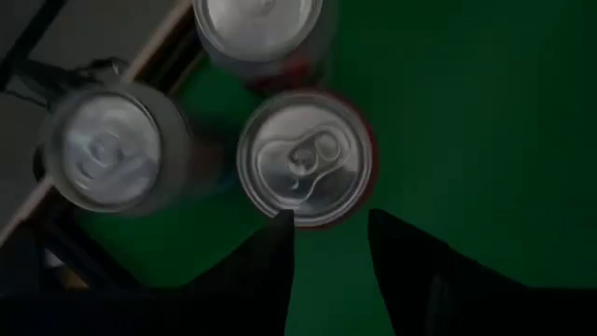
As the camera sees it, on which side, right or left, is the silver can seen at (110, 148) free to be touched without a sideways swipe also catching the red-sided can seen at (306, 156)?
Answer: left
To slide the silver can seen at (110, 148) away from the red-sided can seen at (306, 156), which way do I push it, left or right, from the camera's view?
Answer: left
